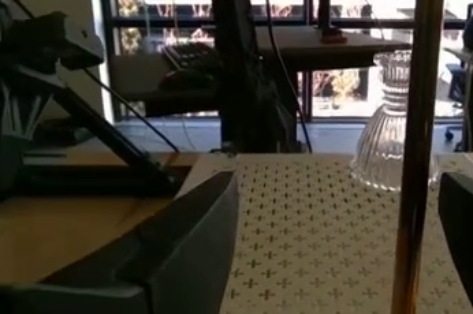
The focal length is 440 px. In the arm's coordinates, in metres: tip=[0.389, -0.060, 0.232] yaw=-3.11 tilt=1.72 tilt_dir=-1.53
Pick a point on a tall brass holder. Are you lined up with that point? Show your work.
Tall brass holder: at (420, 112)
Spot straight below the gripper: below the picture
Offset right in the picture ≈ 0.014 m
Offset up in the picture ≈ -0.012 m (as if seen from straight overhead; perspective puts the point's pixel above the landing spot)
Picture right, in the arm's axes = (cos(yaw), sin(yaw)) = (cos(-3.11), sin(-3.11)) = (-1.000, -0.032)
Picture up, in the arm's axes = (-sin(yaw), cos(yaw)) = (0.032, -1.000)
Move = offset right × picture right + offset up × picture up = 0.014 × (-1.000, -0.032) + (-0.012) × (0.032, -1.000) = (-0.014, 0.012) m
Goal = tip + move = (0.389, -0.060) + (-0.014, 0.012) = (0.375, -0.048) m
Length of the move = √((-0.014)² + 0.012²) = 0.018 m
Lined up (within 0.02 m)? 0.018 < 0.02, so yes
